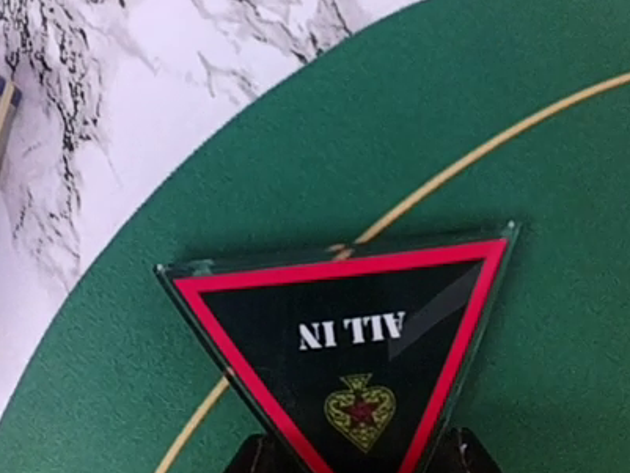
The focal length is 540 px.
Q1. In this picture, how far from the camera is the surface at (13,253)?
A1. About 11 centimeters

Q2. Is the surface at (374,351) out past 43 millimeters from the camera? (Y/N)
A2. Y

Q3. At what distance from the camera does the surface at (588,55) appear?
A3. About 11 centimeters

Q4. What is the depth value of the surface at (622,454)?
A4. About 10 centimeters

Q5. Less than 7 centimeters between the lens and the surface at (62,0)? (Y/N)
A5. N

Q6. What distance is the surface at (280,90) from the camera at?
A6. About 11 centimeters

